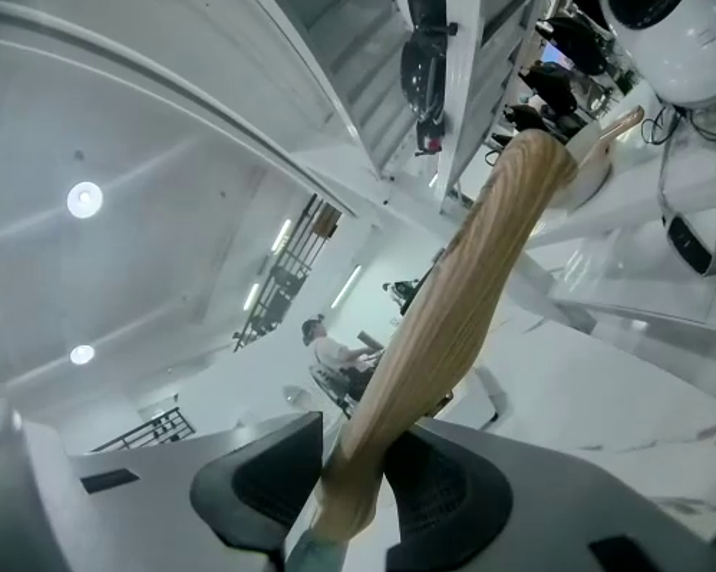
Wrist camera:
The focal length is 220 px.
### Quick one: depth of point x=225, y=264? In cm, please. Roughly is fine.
~538 cm.

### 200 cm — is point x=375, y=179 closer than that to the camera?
Yes.

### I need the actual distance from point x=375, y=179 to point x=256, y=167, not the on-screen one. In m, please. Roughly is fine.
~4.71 m.

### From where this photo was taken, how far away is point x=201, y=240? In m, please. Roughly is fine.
~4.38 m.

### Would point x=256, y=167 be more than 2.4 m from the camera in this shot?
Yes.

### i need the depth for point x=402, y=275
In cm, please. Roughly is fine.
~461 cm.

